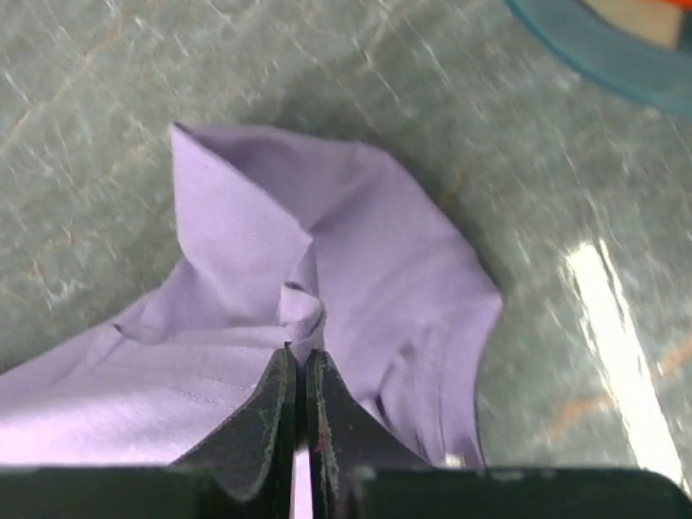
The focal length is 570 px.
Looking at pixel 354,459 and pixel 607,357, the camera sits closer to pixel 354,459.
Pixel 351,268 lies at a distance from pixel 465,253 of about 0.05 metres.
The segment joining pixel 149,230 and pixel 607,357 has a length of 0.22 metres.
The camera is separated from pixel 465,253 by 0.24 metres.
The real-world distance between pixel 350,312 and pixel 354,459 is approximately 0.17 metres.
Comparing pixel 149,230 with pixel 351,268, the nearer to the camera is pixel 351,268.
The estimated depth of pixel 350,312 from the camera is 0.25 metres.
The depth at pixel 249,96 is 0.26 metres.
